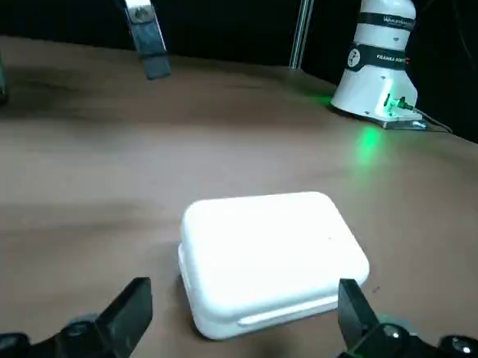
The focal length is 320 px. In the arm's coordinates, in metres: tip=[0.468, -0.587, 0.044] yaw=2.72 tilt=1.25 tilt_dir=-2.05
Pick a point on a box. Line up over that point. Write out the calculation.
Box: at (271, 253)
Where the gripper would land: (244, 299)
Offset right in the picture ≈ 0.013 m
Offset up in the picture ≈ 0.025 m
Picture right, in the arm's axes = (cos(yaw), sin(yaw)) = (cos(2.72), sin(2.72)) = (-0.912, 0.409)
Picture up, in the arm's axes = (-sin(yaw), cos(yaw)) = (-0.409, -0.912)
Move = offset right × picture right + offset up × picture up = 0.013 × (-0.912, 0.409) + 0.025 × (-0.409, -0.912) = (-0.022, -0.017) m
Target = tip + move = (0.468, -0.587) + (-0.022, -0.017) = (0.446, -0.604) m
Length of the move = √((-0.022)² + (-0.017)²) = 0.028 m
Already lined up (within 0.02 m)? 0.028 ≥ 0.02, so no
